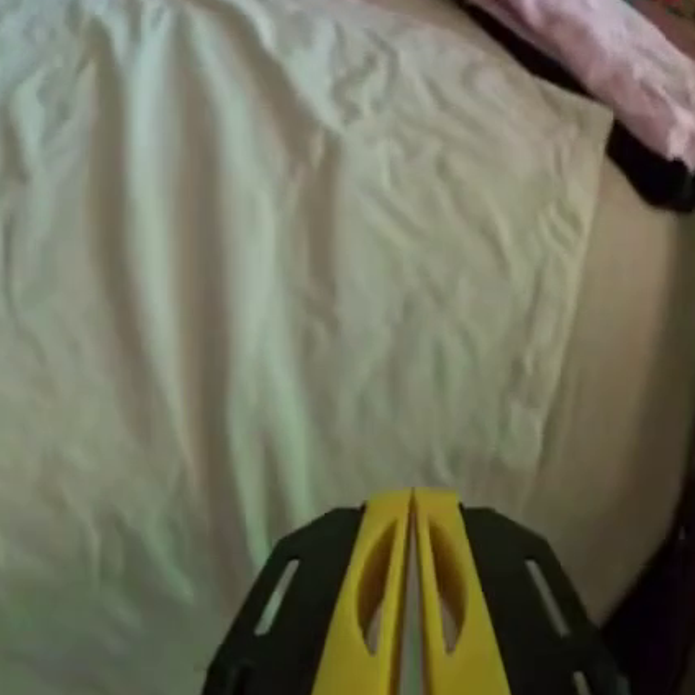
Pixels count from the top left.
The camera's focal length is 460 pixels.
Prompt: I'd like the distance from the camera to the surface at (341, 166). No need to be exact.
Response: about 29 cm

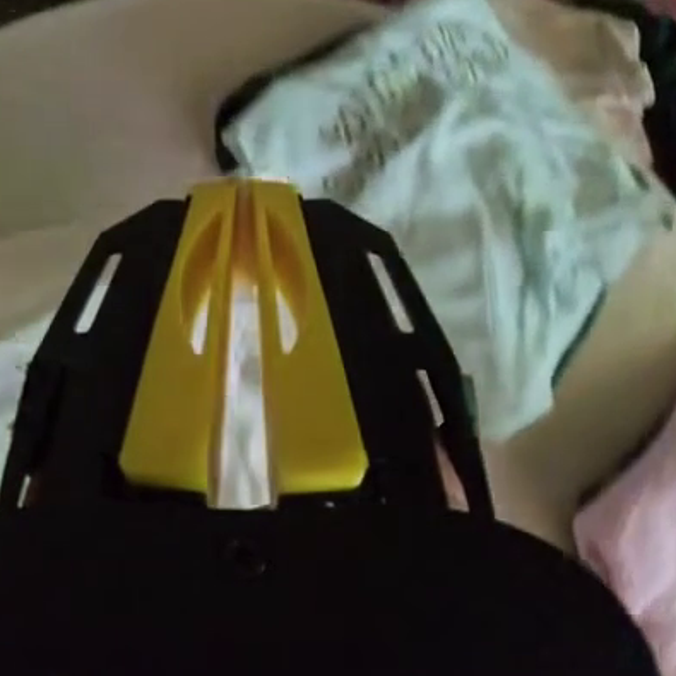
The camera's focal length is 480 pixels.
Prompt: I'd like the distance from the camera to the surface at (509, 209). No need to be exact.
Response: about 35 cm

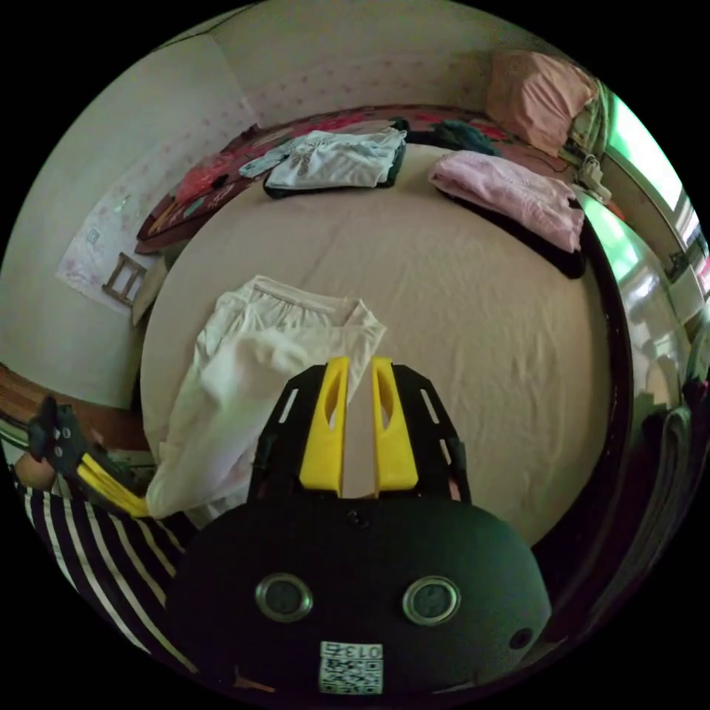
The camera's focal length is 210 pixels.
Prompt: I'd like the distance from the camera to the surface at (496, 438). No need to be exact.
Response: about 20 cm

